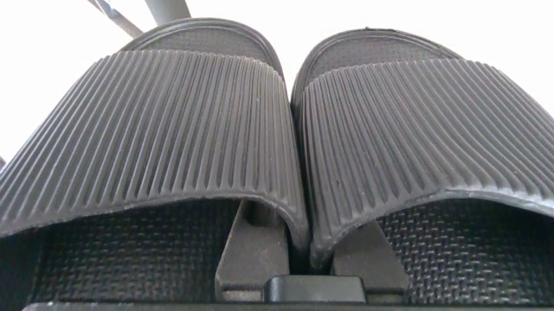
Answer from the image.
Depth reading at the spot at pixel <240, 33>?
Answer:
Roughly 14.0 cm from the viewpoint.
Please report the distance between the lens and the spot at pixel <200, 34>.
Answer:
Around 13.4 cm.
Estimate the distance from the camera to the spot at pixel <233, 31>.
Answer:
Around 14.0 cm.
